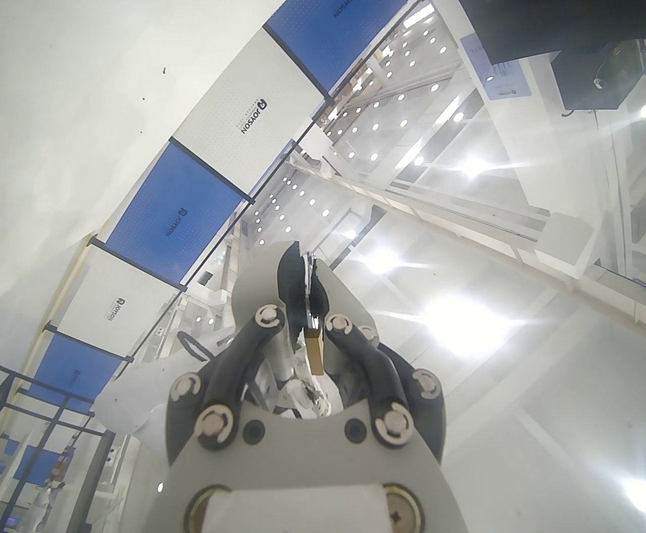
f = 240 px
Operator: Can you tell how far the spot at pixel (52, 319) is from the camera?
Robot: ~3.13 m
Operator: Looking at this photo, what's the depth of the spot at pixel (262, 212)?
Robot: ~7.49 m
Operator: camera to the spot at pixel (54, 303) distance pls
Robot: ~2.98 m
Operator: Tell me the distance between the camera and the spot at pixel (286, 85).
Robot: ~2.49 m
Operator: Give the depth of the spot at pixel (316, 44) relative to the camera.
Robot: ~2.37 m
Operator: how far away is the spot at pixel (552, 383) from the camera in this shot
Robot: ~3.18 m
